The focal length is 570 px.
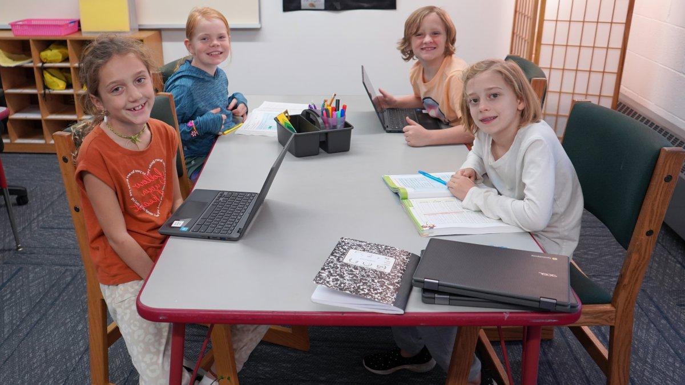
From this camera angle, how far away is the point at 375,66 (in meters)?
3.96

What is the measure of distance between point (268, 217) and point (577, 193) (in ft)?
2.77

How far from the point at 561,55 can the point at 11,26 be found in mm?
3479

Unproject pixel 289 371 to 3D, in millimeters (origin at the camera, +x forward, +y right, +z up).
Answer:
(1919, -178, -602)

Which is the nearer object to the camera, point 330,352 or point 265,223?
point 265,223

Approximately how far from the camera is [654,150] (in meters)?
1.35

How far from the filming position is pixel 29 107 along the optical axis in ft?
13.0

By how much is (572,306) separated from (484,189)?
50 centimetres

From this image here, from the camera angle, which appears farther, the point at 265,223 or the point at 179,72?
the point at 179,72

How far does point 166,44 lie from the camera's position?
3885 mm

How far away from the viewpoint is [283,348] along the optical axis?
2.02 metres

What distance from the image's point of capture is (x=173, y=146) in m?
1.66

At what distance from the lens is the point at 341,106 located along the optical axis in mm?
2512

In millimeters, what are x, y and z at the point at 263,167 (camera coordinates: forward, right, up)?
(1776, -247, 78)

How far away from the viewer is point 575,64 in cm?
350

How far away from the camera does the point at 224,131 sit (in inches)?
82.9

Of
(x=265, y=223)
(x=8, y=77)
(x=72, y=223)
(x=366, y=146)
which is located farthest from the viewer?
(x=8, y=77)

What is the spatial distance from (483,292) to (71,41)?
338 centimetres

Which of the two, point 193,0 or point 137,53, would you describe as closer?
point 137,53

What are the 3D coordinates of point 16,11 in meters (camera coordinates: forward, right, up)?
(3.82, -2.18, 1.22)

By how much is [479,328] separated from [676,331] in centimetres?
105

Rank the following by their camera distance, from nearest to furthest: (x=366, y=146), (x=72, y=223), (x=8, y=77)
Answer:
(x=366, y=146)
(x=72, y=223)
(x=8, y=77)

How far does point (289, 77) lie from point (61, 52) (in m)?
1.47
